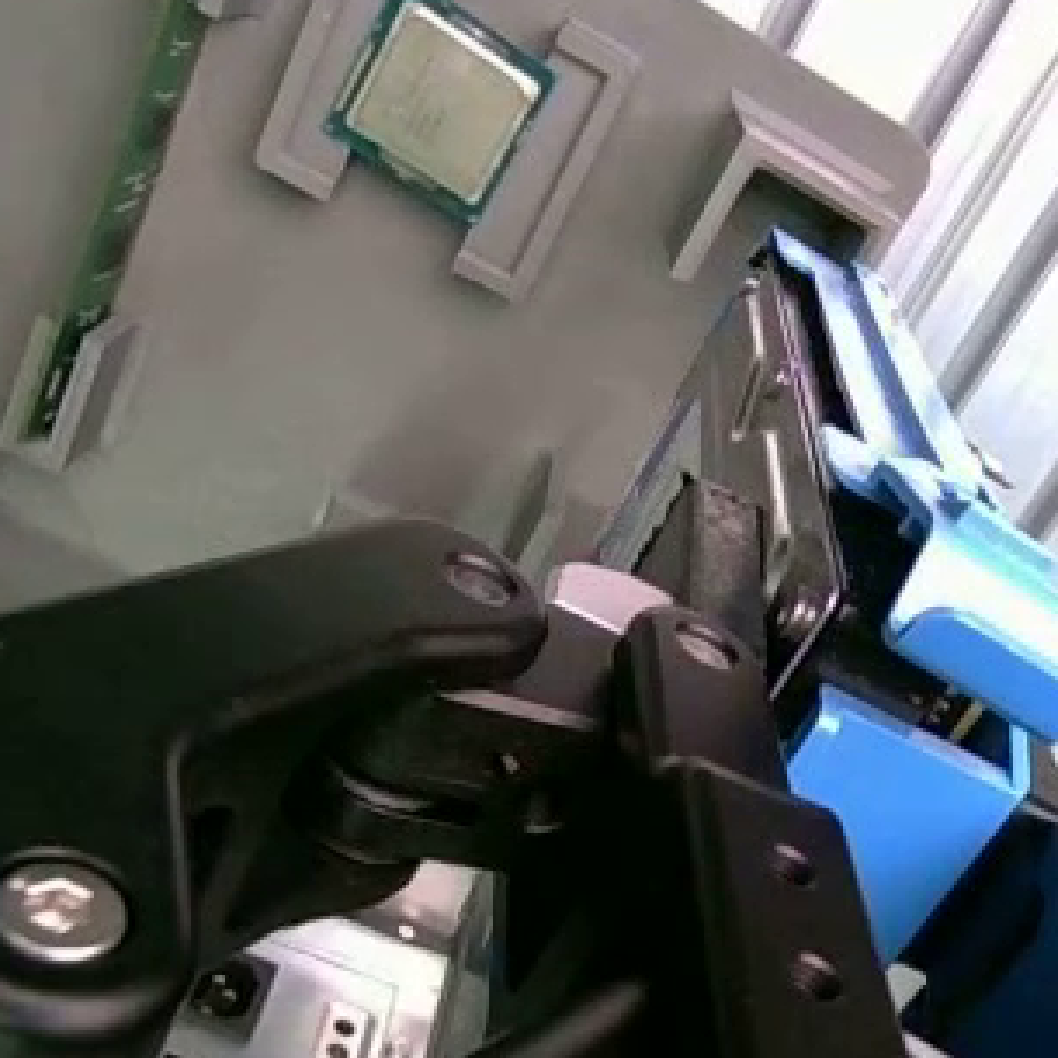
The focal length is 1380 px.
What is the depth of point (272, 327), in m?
0.328
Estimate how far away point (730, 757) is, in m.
0.102
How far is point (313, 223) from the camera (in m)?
0.316
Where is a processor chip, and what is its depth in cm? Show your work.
Pixel: (442, 98)
Opposite edges: (361, 56), (517, 141)
Apparent size = sqrt((517 - 361)**2 + (141 - 56)**2) = 178 px
Real size ~ 3.6 cm
Distance = focal length * real size / apparent size = 1380 * 3.6 / 178 = 27.9 cm
